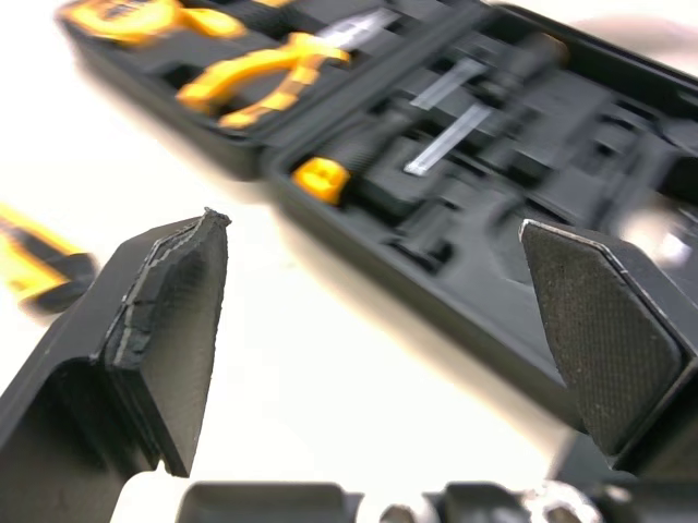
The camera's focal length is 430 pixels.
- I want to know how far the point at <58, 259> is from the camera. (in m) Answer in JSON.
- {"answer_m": 0.201}
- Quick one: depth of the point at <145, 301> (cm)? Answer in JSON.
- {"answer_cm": 6.0}
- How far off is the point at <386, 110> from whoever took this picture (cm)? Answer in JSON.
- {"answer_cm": 24.5}
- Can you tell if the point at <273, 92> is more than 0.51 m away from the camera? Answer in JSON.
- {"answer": false}
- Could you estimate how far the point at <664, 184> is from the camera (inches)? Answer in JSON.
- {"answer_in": 9.4}
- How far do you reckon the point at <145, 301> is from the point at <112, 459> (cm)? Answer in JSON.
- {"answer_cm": 2.4}
